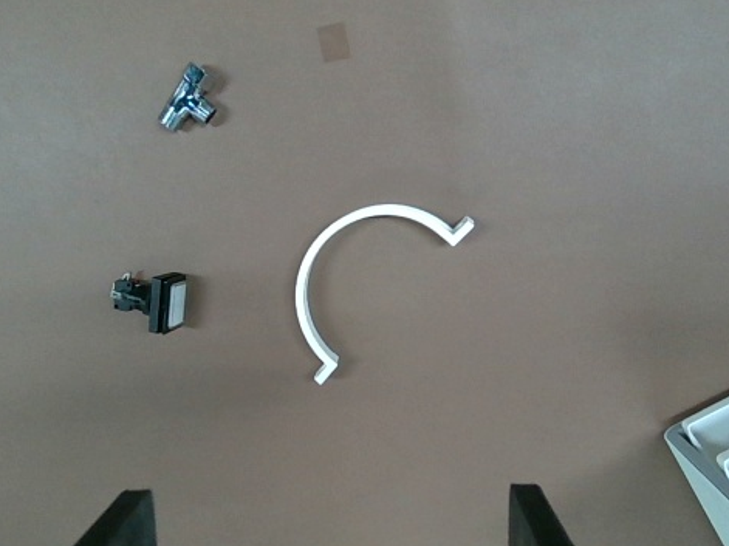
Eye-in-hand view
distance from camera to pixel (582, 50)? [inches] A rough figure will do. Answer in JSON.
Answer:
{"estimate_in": 20}
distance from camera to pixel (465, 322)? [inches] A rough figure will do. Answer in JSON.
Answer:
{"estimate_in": 21}
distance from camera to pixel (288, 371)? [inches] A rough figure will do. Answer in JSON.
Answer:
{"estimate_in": 22}
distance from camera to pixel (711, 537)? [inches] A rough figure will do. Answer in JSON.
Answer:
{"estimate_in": 23}
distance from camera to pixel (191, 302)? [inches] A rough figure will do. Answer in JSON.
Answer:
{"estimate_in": 22}
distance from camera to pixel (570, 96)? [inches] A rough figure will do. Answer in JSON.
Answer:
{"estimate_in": 20}
